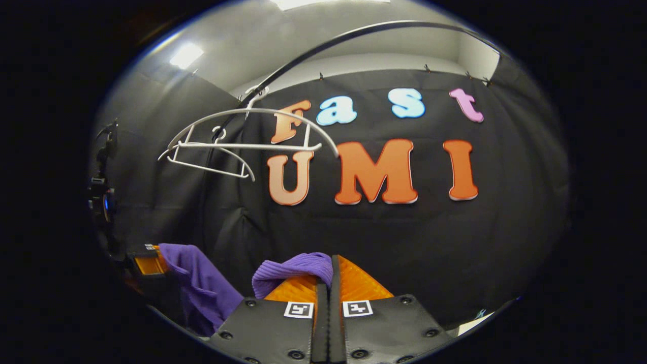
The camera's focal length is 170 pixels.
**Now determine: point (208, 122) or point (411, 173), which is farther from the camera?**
point (208, 122)

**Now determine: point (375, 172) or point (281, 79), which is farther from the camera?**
point (281, 79)

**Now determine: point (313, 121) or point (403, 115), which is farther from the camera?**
point (313, 121)

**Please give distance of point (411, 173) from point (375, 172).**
~6.7 in

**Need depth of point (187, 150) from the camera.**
~27.4 in

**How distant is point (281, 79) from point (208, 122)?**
~59.1 in

